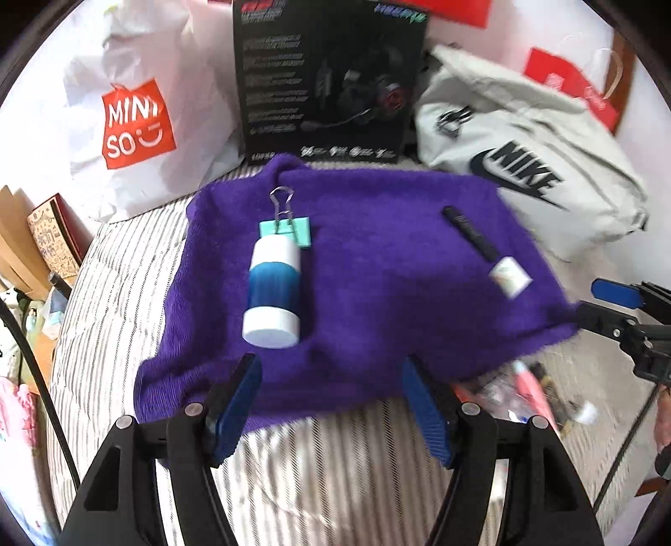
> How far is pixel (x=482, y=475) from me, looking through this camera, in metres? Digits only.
0.044
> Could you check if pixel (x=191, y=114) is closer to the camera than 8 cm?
no
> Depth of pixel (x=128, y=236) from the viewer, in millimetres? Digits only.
234
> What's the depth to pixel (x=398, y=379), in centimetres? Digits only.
16.6
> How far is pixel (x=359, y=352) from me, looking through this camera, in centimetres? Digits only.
17.6
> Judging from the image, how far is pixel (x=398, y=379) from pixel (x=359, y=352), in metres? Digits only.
0.033
